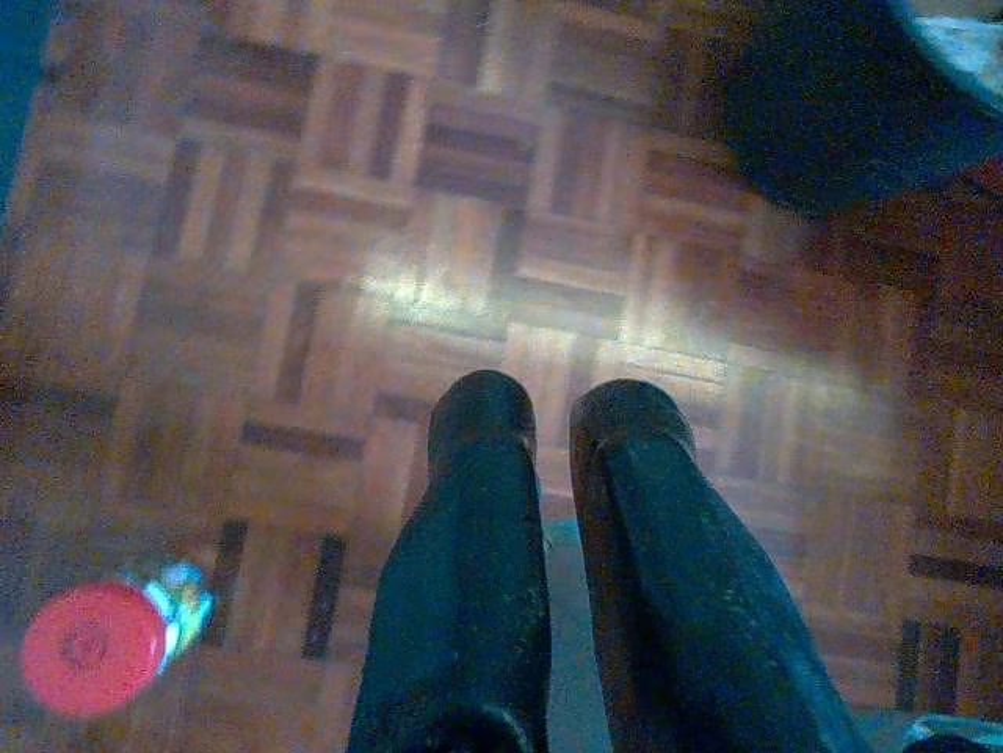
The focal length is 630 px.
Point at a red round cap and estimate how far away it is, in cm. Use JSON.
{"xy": [93, 647], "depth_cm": 48.6}
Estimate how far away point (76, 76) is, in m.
0.636
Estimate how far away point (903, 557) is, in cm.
70.3
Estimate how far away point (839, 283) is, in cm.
72.2
